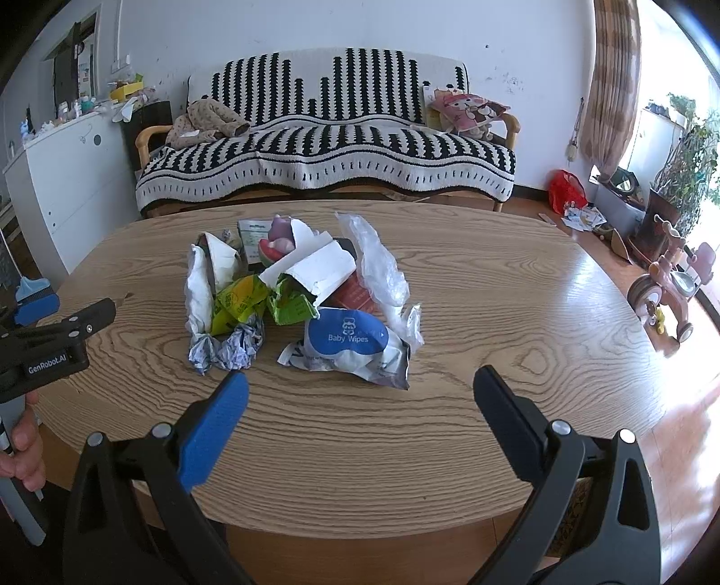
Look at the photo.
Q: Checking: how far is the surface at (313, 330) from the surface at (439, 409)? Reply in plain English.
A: Straight-line distance, the surface at (313, 330) to the surface at (439, 409): 135 mm.
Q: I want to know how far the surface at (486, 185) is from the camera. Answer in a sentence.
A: The distance from the camera to the surface at (486, 185) comes out to 982 mm.
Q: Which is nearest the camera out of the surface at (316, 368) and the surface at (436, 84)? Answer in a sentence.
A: In this photo, of the surface at (316, 368) and the surface at (436, 84), the one closer to the camera is the surface at (316, 368).
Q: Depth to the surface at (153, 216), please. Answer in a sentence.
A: As far as I can tell, the surface at (153, 216) is 942 mm from the camera.
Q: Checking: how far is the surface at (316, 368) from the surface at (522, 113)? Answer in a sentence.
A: The straight-line distance between the surface at (316, 368) and the surface at (522, 113) is 2110 mm.
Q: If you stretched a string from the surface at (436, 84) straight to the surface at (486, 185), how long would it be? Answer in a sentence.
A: The surface at (486, 185) lies at a distance from the surface at (436, 84) of about 726 mm.
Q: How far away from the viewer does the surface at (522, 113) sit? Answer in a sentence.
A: Along the camera's viewing axis, the surface at (522, 113) is 1377 mm out.
